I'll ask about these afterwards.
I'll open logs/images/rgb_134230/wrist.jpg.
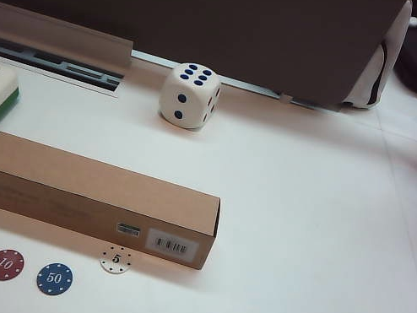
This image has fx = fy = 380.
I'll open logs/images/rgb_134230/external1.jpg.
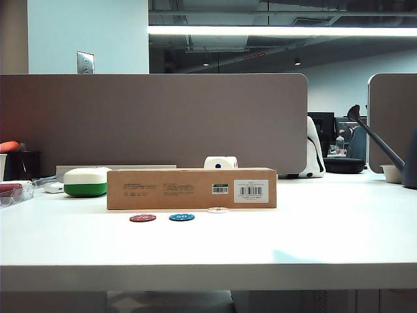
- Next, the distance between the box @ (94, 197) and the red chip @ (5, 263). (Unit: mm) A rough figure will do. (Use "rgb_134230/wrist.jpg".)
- 124mm
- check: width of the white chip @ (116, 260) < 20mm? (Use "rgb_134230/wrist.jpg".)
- no
